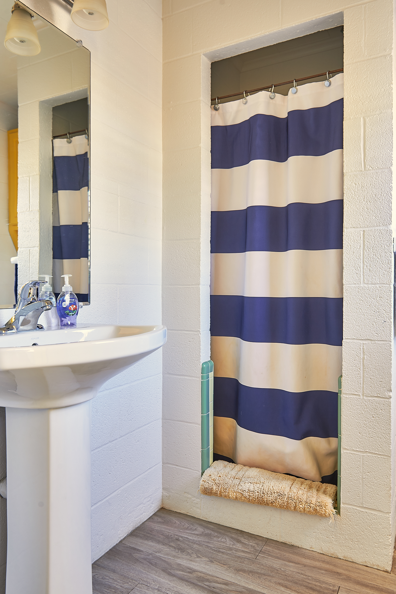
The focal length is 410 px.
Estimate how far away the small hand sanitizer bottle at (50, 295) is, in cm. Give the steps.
Opposite edges: (49, 274), (49, 327)
Real span: about 16.8 cm
Span in pixels = 327 - 274 = 53 px
Distance from the camera = focal length * real span / span in pixels = 410 * 16.8 / 53 = 130.0 cm
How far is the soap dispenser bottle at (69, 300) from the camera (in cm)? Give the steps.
Opposite edges: (67, 274), (67, 326)
Real span: about 16.0 cm
Span in pixels = 326 - 274 = 52 px
Distance from the camera = focal length * real span / span in pixels = 410 * 16.0 / 52 = 126.2 cm
